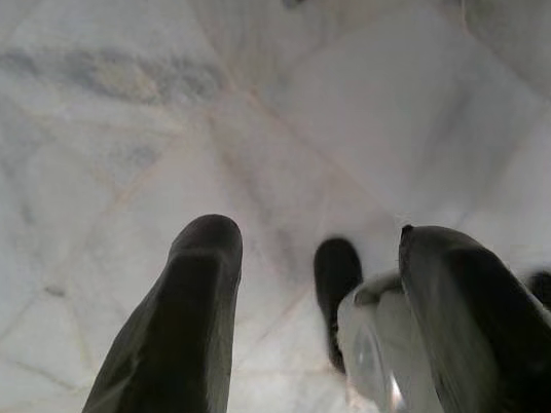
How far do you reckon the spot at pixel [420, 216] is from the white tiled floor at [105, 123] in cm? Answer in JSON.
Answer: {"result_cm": 52.6}
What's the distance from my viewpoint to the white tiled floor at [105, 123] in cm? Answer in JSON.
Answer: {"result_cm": 67.4}
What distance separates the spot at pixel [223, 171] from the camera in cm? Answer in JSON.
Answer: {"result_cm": 66.0}
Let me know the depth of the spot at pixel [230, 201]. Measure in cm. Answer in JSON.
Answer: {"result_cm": 65.9}
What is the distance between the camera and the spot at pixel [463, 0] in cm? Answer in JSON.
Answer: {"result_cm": 64.4}
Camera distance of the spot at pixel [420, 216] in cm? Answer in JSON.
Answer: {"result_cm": 64.1}
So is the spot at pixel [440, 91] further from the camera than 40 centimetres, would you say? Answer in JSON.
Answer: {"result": true}
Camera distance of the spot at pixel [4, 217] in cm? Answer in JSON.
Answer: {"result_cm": 68.5}
